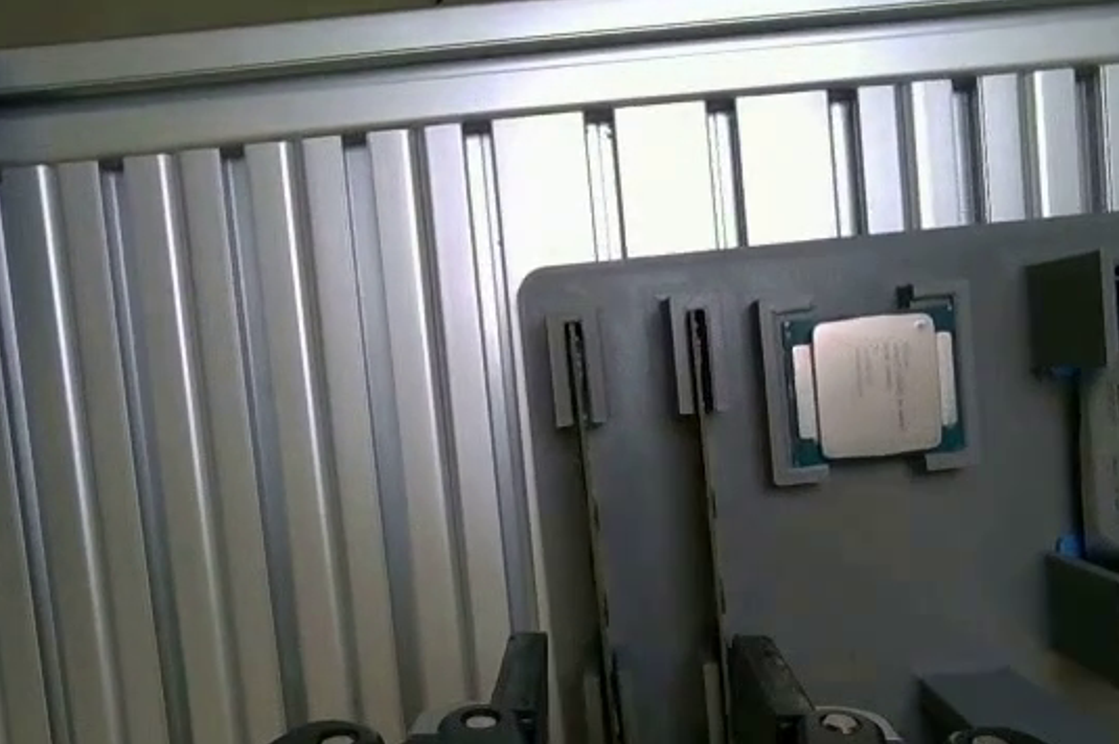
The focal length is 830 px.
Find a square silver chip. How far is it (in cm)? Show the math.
Pixel: (879, 398)
Edge pixels: (872, 315), (883, 455)
Size in the image = √((883 - 872)² + (455 - 315)²) = 140 px
Actual size ≈ 4.2 cm
Distance = focal length × actual size / size in the image = 830 × 4.2 / 140 = 24.9 cm
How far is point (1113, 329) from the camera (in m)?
0.223
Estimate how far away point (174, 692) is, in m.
0.278
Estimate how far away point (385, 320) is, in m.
0.274
